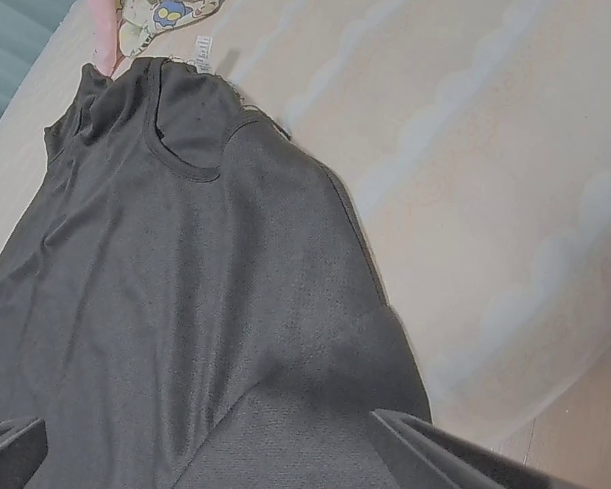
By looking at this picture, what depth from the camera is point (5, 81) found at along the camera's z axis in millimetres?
1089

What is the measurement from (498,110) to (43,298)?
0.39 metres

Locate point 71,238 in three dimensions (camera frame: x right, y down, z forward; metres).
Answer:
(-0.220, -0.007, 0.285)

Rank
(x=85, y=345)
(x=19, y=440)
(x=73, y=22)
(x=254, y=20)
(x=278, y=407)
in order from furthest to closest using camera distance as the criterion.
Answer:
1. (x=73, y=22)
2. (x=254, y=20)
3. (x=85, y=345)
4. (x=278, y=407)
5. (x=19, y=440)

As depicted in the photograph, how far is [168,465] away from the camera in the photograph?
0.16 metres

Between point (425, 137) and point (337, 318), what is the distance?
0.09 metres

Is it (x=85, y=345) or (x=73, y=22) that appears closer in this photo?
(x=85, y=345)

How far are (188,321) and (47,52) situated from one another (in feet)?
3.76

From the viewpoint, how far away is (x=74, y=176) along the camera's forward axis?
0.33 metres

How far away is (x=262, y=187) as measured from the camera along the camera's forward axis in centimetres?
18.7

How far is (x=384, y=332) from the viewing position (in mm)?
138

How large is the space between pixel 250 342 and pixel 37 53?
1706mm

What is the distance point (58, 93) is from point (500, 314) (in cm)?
71.0

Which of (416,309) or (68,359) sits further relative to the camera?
(68,359)

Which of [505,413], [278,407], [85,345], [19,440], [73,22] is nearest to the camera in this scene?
[19,440]

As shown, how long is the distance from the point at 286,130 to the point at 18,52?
1.65m

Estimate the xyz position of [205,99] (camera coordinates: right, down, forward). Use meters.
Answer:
(-0.073, -0.112, 0.252)

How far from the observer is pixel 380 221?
0.523ft

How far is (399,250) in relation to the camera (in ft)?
0.50

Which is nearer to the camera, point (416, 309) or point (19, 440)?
point (19, 440)

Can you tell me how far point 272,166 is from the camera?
18.9 cm

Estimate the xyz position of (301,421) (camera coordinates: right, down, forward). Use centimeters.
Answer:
(0.1, 7.2, 13.8)

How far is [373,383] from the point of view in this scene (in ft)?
0.43
